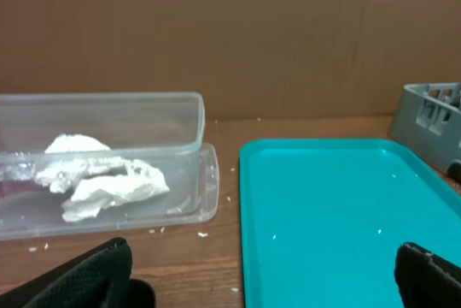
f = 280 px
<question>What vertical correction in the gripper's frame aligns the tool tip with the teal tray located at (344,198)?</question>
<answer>Down 15.3 cm</answer>
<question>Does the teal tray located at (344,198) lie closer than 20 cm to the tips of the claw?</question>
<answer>No</answer>
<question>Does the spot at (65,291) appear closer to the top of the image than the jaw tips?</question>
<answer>No</answer>
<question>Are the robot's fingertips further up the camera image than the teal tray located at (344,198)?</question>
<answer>No</answer>
